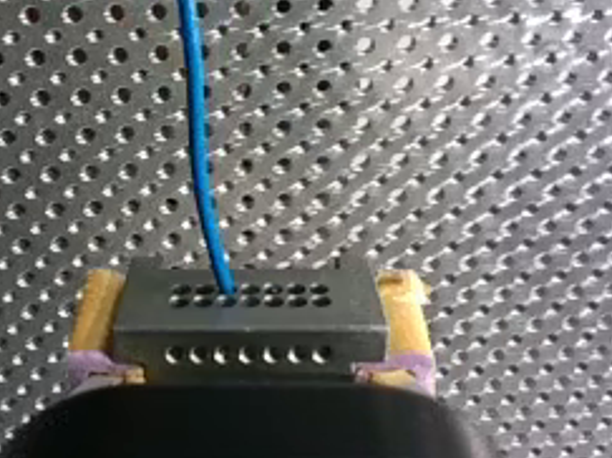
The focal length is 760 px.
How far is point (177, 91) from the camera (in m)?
0.38
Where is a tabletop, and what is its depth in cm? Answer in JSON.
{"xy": [560, 119], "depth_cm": 38.6}
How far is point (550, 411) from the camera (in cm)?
44.9
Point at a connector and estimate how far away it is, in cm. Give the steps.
Position in the image: (248, 308)
Edge pixels: (109, 322), (384, 322)
Size in pixels = 384 - 109 = 275 px
Physical size ≈ 4.1 cm
Depth = focal length * physical size / size in pixels = 760 * 4.1 / 275 = 11.3 cm
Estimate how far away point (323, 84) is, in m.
0.38
